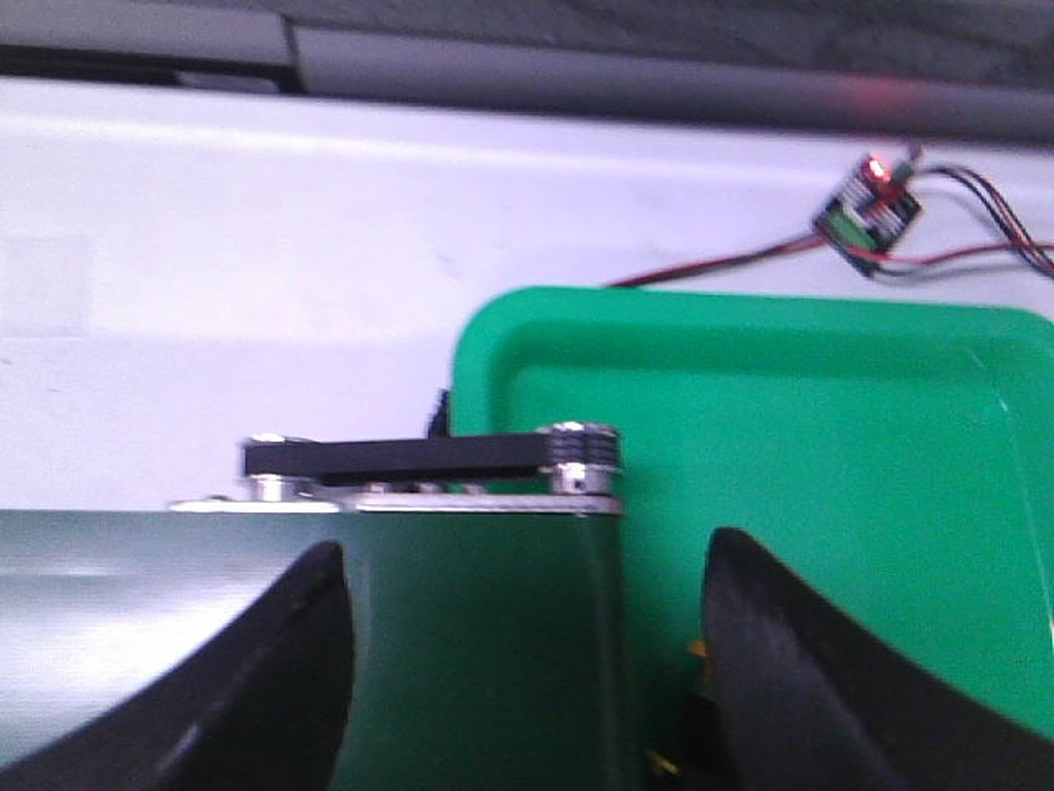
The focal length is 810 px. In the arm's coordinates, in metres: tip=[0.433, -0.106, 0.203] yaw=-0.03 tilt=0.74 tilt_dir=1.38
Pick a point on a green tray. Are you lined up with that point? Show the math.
Green tray: pixel (873, 435)
Spot straight below the gripper: (482, 644)
Error right in the picture ≈ 0.166 m
Error up in the picture ≈ 0.085 m
Picture right, in the arm's axes = (cos(yaw), sin(yaw)) = (cos(-0.03), sin(-0.03)) = (1.000, -0.030)
Picture up, in the arm's axes = (-sin(yaw), cos(yaw)) = (0.030, 1.000)
Move = error right * picture right + error up * picture up = 0.166 * (1.000, -0.030) + 0.085 * (0.030, 1.000) = (0.169, 0.080) m
New position = tip + move = (0.433, -0.106) + (0.169, 0.080) = (0.602, -0.026) m
Length of the move = sqrt(0.169^2 + 0.080^2) = 0.187 m
Lined up (within 0.02 m)? 0.187 >= 0.02, so no
